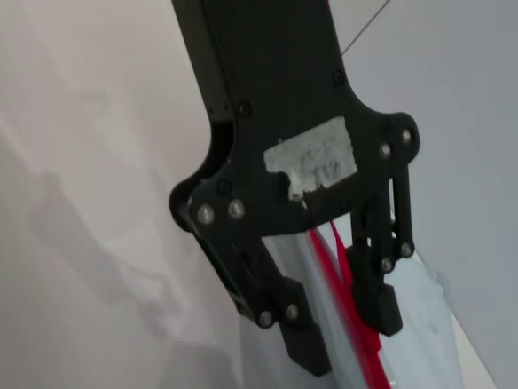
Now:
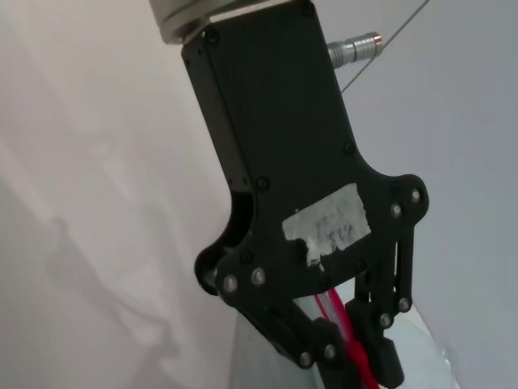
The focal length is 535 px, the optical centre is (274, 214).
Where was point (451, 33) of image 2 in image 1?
out of view
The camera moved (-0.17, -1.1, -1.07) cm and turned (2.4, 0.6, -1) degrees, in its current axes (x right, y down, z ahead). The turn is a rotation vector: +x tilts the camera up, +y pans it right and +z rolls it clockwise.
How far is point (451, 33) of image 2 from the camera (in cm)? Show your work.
Same point in image 1: out of view, so can't triangulate
Depth by eye ≈ 47.7 cm
